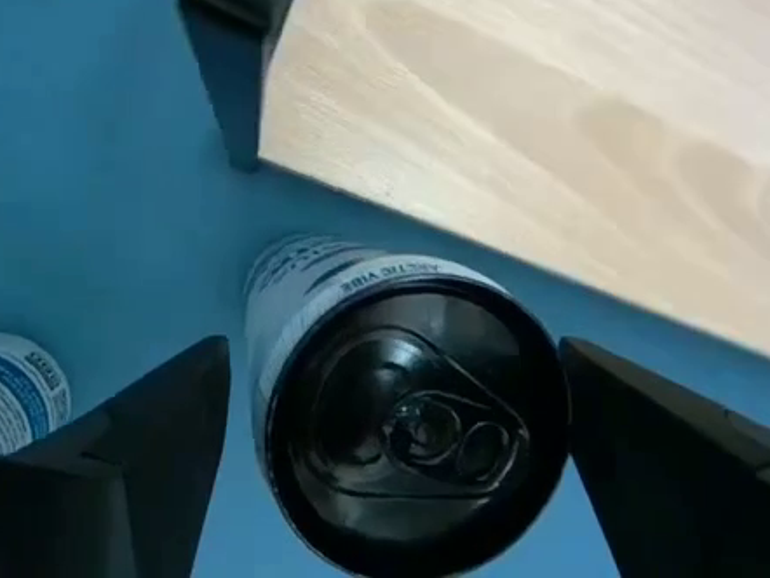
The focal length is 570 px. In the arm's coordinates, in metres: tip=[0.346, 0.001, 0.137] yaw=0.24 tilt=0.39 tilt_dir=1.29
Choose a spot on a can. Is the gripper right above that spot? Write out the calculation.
Can: pixel (413, 397)
Where the gripper would land: (397, 363)
Gap right in the picture ≈ -0.002 m
Gap up in the picture ≈ -0.003 m
Picture right, in the arm's axes = (cos(yaw), sin(yaw)) = (cos(0.24), sin(0.24)) = (0.971, 0.238)
Picture up, in the arm's axes = (-sin(yaw), cos(yaw)) = (-0.238, 0.971)
Move = gap right * picture right + gap up * picture up = -0.002 * (0.971, 0.238) + (-0.003) * (-0.238, 0.971) = (-0.001, -0.003) m
Goal = tip + move = (0.346, 0.001) + (-0.001, -0.003) = (0.345, -0.002) m
Length of the move = sqrt((-0.001)^2 + (-0.003)^2) = 0.003 m
Lined up (within 0.02 m)? 0.003 < 0.02, so yes
